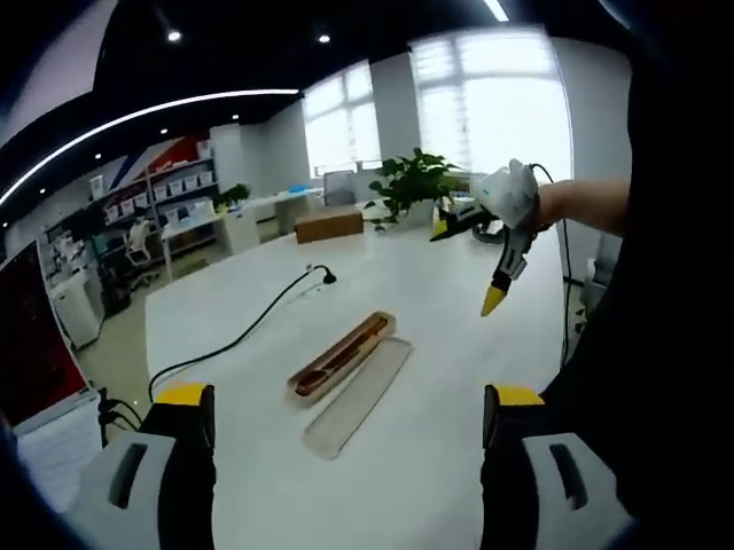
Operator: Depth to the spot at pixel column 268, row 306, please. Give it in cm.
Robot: I'd estimate 53.5 centimeters.
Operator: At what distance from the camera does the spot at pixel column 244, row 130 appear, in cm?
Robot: I'd say 427.6 centimeters.
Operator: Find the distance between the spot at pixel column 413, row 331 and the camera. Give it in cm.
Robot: It's roughly 45.6 centimeters from the lens.
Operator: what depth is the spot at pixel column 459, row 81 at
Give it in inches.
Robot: That's 73.0 inches.
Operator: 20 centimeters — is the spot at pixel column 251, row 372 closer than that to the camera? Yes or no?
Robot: no
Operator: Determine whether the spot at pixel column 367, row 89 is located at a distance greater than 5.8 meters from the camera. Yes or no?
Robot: no
